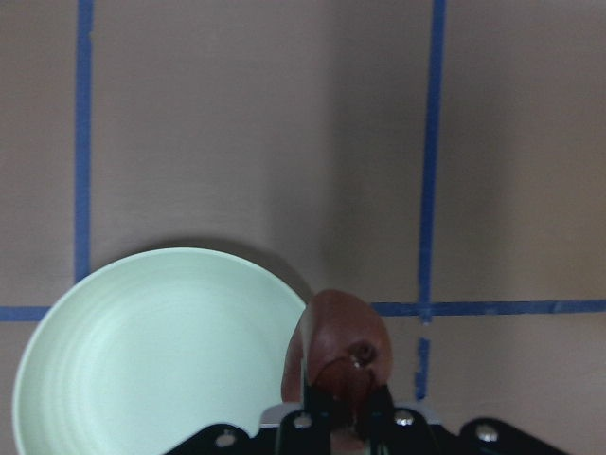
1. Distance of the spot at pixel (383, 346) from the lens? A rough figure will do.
151 mm.
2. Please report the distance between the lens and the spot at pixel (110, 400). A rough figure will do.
296 mm.
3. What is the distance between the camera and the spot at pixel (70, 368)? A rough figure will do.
289 mm.
